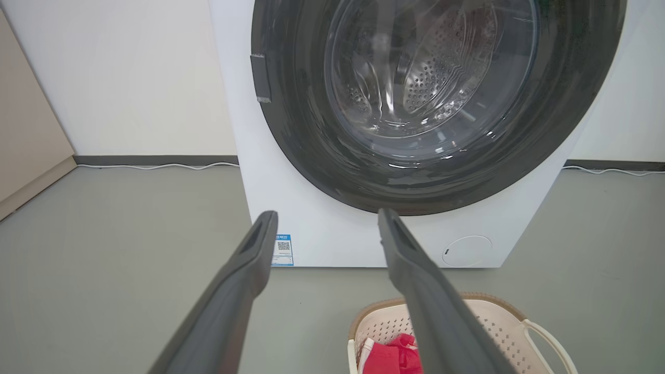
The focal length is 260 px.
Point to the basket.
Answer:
(499,317)

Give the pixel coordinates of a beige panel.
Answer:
(26, 140)

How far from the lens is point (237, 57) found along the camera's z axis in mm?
280
